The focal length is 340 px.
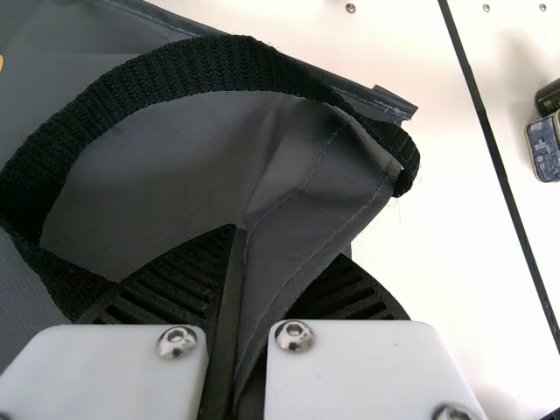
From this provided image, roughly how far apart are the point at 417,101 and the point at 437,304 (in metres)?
0.262

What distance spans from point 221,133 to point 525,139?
1.593 feet

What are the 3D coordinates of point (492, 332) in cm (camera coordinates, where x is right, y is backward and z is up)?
(26.5, -42.2, -16.1)

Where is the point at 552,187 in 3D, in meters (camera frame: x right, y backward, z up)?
(0.410, -0.508, 0.025)

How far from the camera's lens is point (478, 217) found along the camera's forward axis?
45.1 centimetres

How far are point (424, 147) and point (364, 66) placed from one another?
131mm

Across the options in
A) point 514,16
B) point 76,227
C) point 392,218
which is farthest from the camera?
point 514,16

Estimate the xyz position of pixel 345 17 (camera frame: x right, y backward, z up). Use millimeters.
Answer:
(85, -441, 243)

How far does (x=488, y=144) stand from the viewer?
1.585ft

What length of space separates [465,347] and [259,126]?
35.6 cm

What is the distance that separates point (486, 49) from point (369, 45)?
0.696ft

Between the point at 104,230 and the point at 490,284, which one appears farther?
the point at 490,284

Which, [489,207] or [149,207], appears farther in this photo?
[489,207]

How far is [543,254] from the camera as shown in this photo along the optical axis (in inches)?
18.86

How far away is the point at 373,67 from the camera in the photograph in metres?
0.442

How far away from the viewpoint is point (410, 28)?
1.560 ft

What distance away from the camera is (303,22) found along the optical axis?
41.9 cm

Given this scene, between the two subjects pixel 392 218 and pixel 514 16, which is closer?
pixel 392 218

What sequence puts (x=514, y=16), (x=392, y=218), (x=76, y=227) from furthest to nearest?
(x=514, y=16), (x=392, y=218), (x=76, y=227)

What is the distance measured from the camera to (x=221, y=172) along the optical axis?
10.12 inches

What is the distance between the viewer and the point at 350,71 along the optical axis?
42.9 centimetres

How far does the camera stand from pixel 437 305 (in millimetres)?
406

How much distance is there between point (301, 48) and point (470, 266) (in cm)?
34.5
